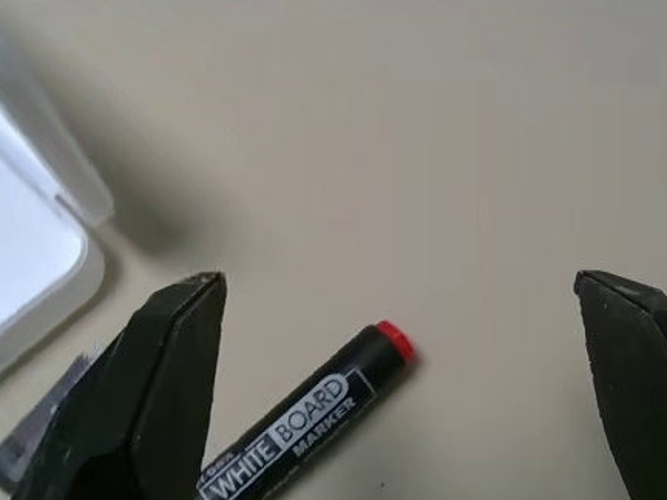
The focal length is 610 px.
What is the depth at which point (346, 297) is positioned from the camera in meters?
0.208

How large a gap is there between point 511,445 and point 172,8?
0.240 m

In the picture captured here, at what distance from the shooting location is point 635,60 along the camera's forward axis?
253 mm

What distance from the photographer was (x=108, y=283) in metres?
0.218

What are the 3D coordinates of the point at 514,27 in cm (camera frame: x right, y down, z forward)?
(8.0, -9.9, 26.8)

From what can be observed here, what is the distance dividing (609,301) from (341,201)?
133 millimetres

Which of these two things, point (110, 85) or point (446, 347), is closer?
point (446, 347)

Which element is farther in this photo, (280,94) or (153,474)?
(280,94)

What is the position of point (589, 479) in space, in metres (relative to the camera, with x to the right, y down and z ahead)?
(0.074, 0.067, 0.173)

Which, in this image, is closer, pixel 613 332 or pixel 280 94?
pixel 613 332

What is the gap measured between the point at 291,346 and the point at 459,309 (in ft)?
0.188

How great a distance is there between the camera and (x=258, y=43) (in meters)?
0.272

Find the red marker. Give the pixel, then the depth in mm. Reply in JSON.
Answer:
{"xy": [284, 431], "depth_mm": 171}

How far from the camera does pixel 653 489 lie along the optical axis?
8.9 centimetres

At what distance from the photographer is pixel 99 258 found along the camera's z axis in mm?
219

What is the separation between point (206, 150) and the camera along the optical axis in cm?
24.6

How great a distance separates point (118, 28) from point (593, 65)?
0.696 ft

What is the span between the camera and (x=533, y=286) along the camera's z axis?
0.205 meters
